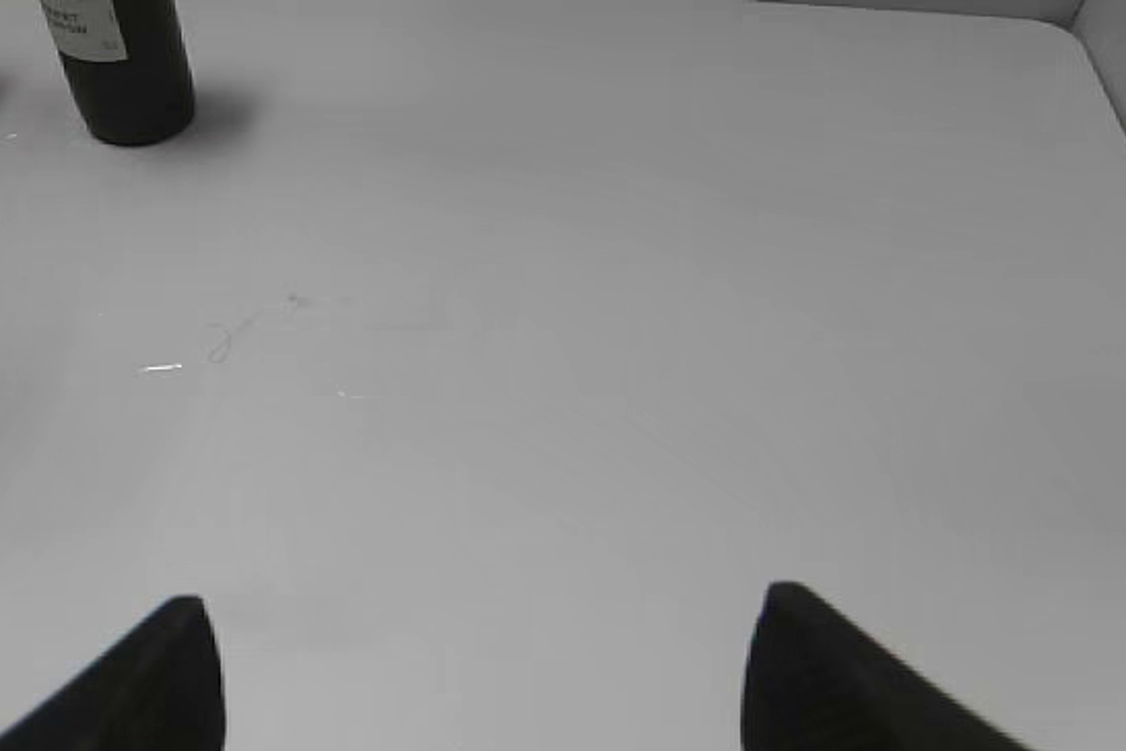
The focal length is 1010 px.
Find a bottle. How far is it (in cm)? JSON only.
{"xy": [120, 46], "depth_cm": 48.0}
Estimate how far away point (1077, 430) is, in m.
0.410
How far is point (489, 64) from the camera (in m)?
0.571
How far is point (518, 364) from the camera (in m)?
0.431
